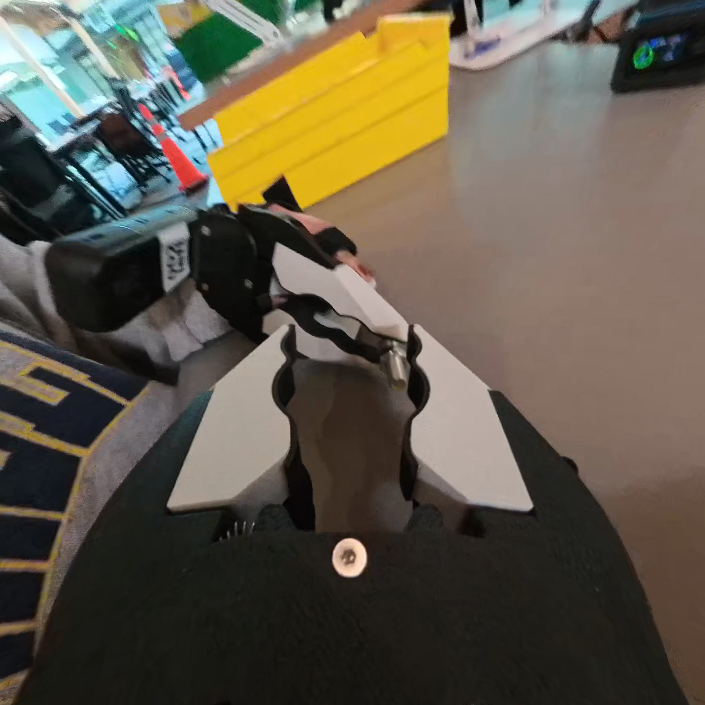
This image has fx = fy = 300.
### Need to know the nearer one: the surface at (x=269, y=60) or the surface at (x=91, y=105).
surface at (x=269, y=60)

### At what distance from the camera does the surface at (x=18, y=42) appear, in centimetres? Just the number.
422.9

### Of the surface at (x=641, y=563) and the surface at (x=582, y=27), is the latter farther from the camera? Answer yes or no.
yes

